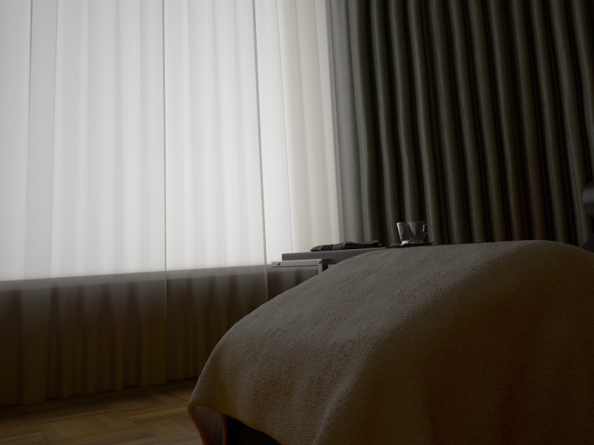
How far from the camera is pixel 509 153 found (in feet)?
10.1

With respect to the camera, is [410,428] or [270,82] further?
[270,82]

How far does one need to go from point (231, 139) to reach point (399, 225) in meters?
1.07

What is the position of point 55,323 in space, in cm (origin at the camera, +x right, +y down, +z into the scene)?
(-91, 38, 263)

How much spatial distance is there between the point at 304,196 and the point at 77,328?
1.13 meters

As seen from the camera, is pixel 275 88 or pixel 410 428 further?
pixel 275 88

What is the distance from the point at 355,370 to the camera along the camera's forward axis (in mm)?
1100

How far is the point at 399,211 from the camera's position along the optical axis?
10.6 ft

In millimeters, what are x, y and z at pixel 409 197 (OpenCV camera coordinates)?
(529, -121, 3163)

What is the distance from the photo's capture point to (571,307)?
1.28 m

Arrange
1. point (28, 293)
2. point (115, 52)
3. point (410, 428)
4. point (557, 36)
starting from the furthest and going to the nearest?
point (557, 36), point (115, 52), point (28, 293), point (410, 428)

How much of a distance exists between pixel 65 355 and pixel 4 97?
1.00 metres

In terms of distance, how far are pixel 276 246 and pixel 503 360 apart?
6.49 feet

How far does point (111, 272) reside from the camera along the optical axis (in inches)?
107

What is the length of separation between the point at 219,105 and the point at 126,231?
685mm

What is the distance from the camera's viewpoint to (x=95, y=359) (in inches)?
104

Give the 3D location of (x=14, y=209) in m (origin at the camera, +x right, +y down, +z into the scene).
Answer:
(-1.06, -0.05, 2.57)

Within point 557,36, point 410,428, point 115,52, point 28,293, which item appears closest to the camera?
point 410,428

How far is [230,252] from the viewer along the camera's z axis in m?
3.00

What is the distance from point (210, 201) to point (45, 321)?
813mm

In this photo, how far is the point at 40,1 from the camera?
8.57 ft

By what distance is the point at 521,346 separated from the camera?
3.99 ft

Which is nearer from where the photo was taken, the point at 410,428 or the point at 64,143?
the point at 410,428
